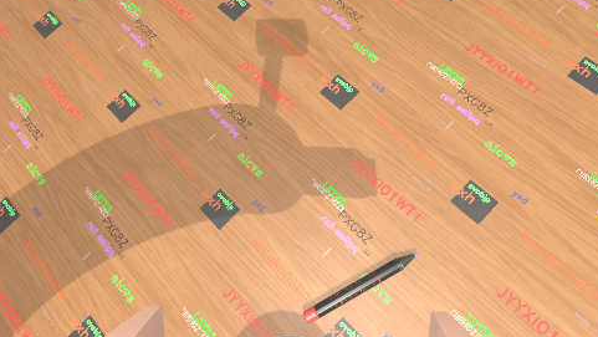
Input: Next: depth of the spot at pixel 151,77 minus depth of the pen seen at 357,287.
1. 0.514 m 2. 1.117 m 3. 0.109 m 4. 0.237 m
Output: 3
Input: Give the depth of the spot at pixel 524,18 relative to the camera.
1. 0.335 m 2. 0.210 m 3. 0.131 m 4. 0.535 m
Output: 1
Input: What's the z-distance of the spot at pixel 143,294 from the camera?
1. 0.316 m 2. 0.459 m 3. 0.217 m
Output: 1
